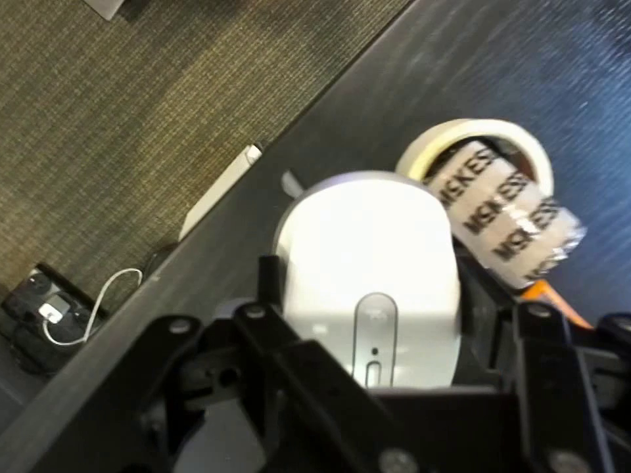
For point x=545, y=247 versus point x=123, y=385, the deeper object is point x=545, y=247.
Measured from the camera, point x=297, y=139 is thirty centimetres away.
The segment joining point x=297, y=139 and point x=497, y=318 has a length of nineteen centimetres.
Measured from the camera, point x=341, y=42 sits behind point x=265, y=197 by sixty-nine centimetres.
